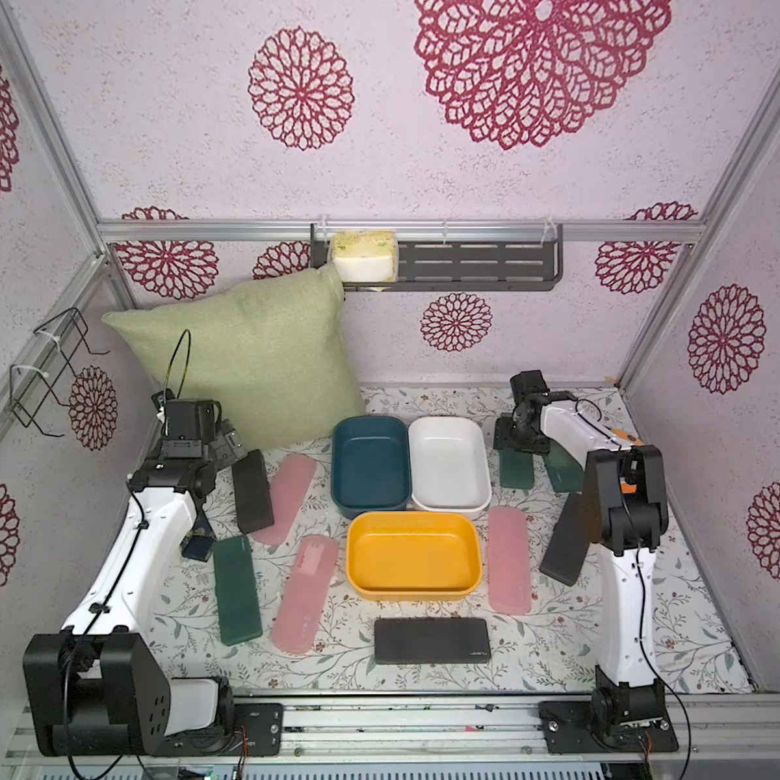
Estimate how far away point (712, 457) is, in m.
0.98
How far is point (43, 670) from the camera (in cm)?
40.0
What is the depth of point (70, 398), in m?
0.90
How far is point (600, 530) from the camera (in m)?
0.63
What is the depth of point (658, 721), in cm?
68.4
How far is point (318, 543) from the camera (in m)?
0.95
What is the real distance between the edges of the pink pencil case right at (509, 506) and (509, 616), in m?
0.22
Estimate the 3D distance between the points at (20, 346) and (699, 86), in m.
1.17
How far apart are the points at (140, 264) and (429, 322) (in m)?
0.65
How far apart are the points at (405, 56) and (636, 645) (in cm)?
92.7
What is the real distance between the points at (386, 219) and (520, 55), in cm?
32.9
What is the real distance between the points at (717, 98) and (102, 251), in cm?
113.4
